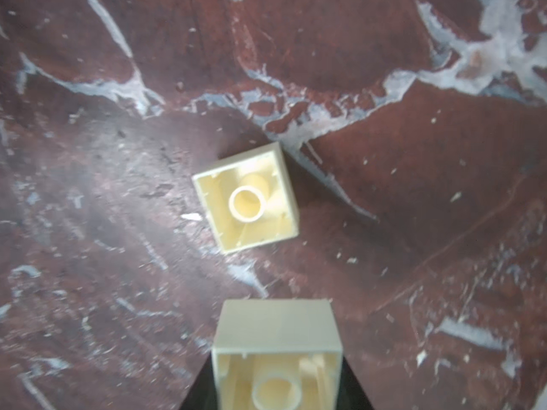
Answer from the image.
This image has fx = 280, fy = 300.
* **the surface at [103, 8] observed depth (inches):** 4.3
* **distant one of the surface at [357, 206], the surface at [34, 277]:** surface at [34, 277]
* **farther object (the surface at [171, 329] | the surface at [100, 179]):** surface at [171, 329]
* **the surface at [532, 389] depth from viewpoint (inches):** 5.9
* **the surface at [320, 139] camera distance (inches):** 4.7
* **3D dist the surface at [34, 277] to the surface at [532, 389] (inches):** 10.7
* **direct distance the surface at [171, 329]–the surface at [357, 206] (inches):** 4.7
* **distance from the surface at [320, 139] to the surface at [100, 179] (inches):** 4.1
